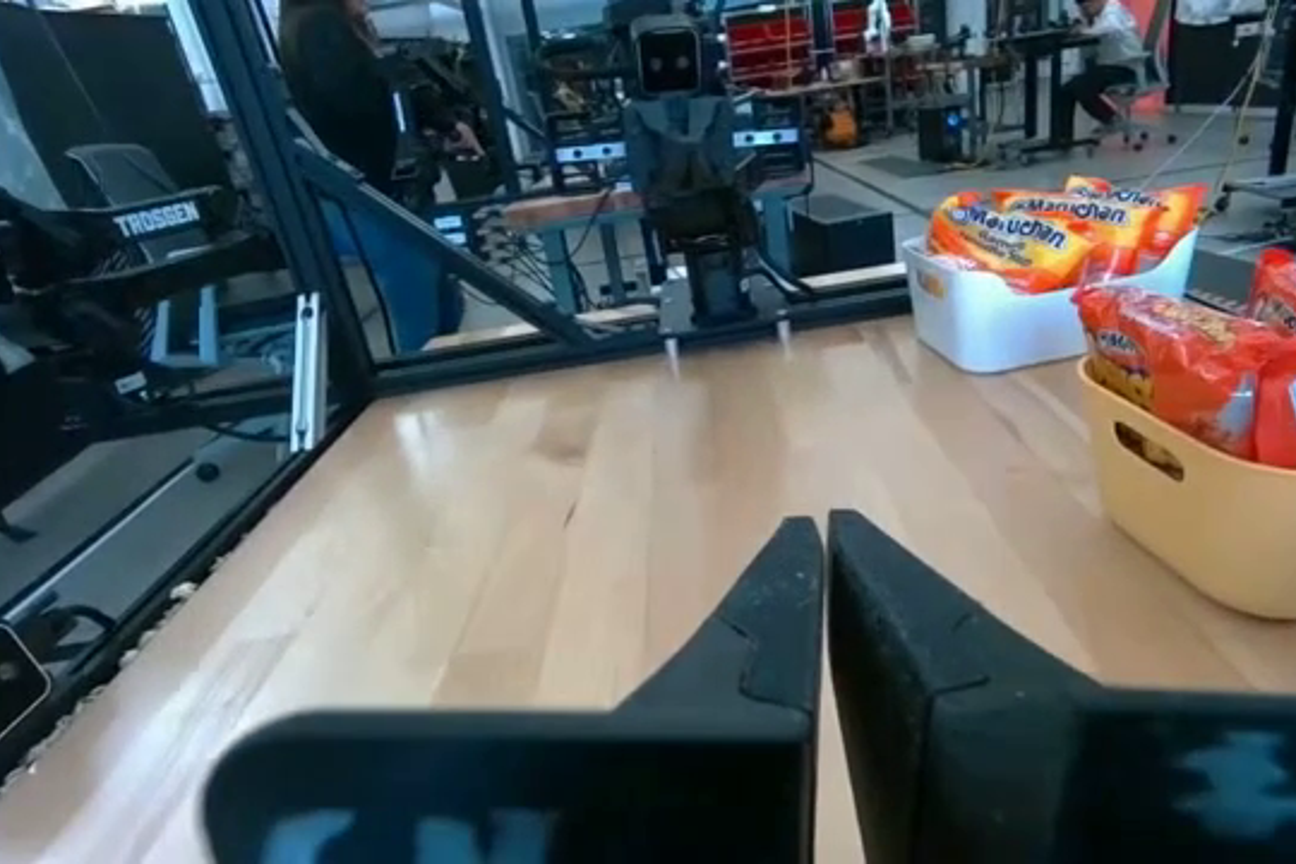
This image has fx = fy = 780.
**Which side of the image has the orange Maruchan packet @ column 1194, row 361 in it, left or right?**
right

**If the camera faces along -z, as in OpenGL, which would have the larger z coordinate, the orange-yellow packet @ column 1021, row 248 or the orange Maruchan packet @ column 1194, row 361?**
the orange Maruchan packet

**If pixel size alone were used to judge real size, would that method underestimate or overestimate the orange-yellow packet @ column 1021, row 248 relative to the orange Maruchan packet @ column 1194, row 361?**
underestimate

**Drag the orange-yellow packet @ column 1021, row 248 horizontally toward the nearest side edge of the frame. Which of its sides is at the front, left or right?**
right

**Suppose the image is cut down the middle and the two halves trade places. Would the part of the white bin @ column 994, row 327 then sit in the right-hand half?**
no

